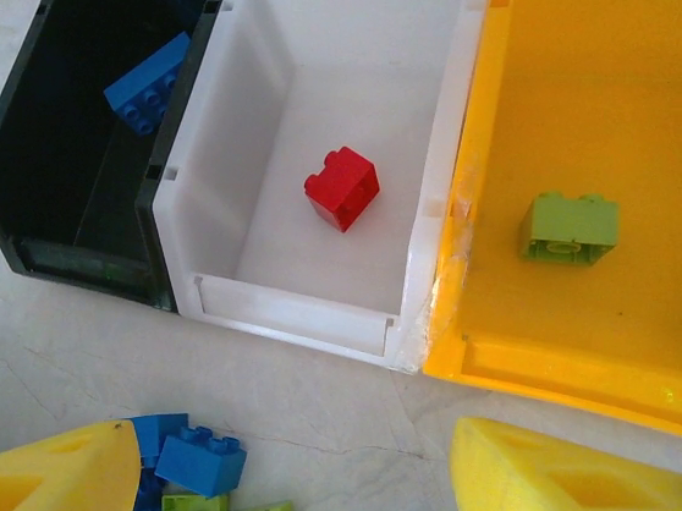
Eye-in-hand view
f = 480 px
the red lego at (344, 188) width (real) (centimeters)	3.5
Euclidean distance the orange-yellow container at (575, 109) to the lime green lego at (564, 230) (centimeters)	8.4
